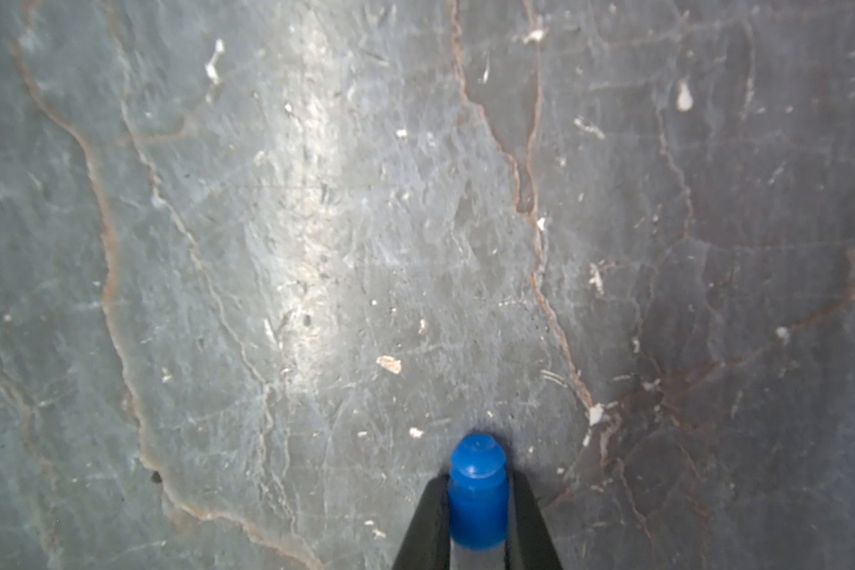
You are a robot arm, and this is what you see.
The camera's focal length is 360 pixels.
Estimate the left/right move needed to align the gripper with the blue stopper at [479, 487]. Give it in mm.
2mm to the right, more or less.
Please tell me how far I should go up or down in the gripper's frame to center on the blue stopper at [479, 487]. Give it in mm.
Around 12mm up, I think.
